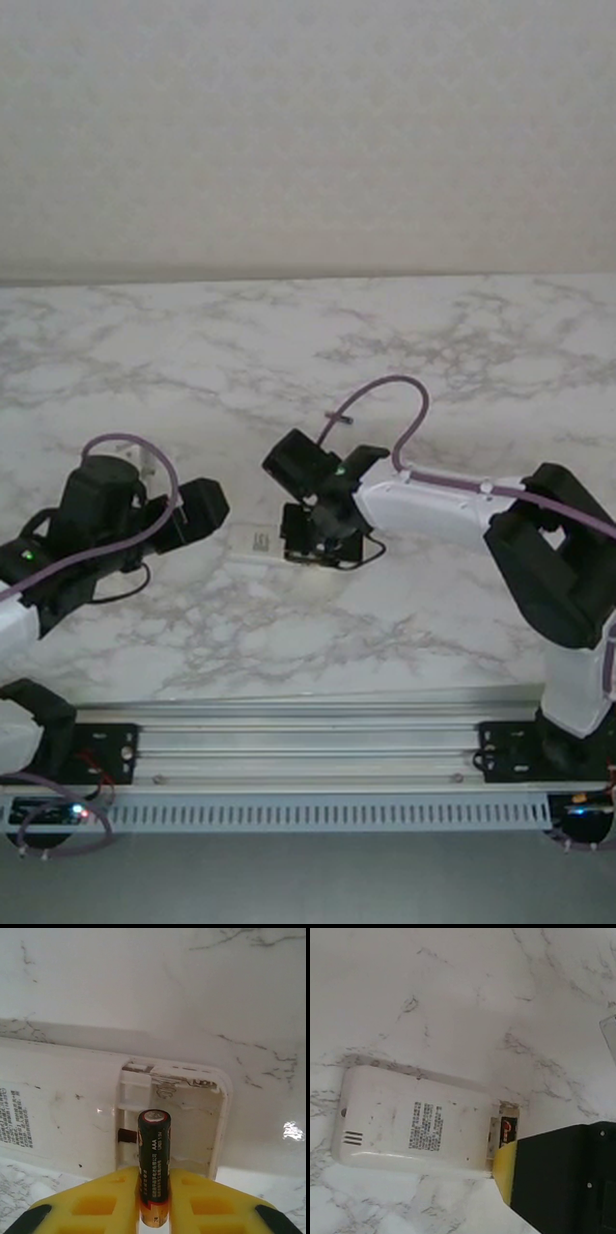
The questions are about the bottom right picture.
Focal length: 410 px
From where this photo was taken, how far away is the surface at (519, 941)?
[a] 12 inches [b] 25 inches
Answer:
[a] 12 inches
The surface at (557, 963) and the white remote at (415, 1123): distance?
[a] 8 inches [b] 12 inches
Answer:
[a] 8 inches
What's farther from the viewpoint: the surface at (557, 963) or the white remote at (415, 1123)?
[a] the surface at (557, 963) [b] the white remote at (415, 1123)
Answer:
[a] the surface at (557, 963)
